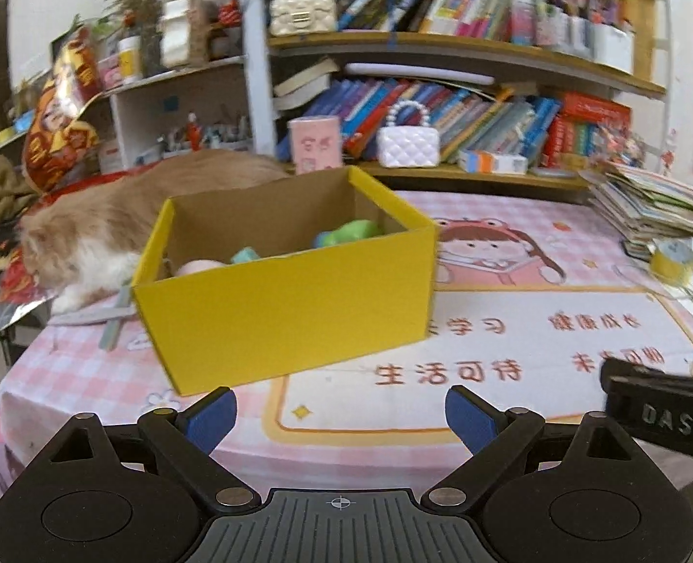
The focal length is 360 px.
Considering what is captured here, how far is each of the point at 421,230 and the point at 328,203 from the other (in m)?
0.21

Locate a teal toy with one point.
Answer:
(246,256)

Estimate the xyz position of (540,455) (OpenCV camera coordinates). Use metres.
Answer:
(0.053, 0.046, 0.080)

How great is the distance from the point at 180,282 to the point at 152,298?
0.084 ft

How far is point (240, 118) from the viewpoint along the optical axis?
87.4 cm

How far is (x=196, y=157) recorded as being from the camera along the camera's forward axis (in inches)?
23.62

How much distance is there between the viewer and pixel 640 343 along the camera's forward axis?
0.31 m

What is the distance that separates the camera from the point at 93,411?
0.862 ft

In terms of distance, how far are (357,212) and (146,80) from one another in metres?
0.67

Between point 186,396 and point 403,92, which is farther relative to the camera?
point 403,92

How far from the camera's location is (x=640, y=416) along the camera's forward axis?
10.1 cm

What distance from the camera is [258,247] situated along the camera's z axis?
0.46 meters

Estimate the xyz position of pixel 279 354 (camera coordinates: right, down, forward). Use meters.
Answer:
(-0.055, 0.060, 0.291)

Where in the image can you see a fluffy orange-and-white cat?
[112,226]

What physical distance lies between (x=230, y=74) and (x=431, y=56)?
0.55m

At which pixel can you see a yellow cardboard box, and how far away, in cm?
(287, 303), 26.8 cm

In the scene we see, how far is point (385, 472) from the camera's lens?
0.758ft

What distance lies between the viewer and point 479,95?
681mm

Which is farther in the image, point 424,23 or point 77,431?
point 424,23

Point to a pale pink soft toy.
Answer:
(195, 267)

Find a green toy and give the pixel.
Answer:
[350, 233]

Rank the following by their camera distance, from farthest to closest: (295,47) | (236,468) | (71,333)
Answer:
(295,47)
(71,333)
(236,468)
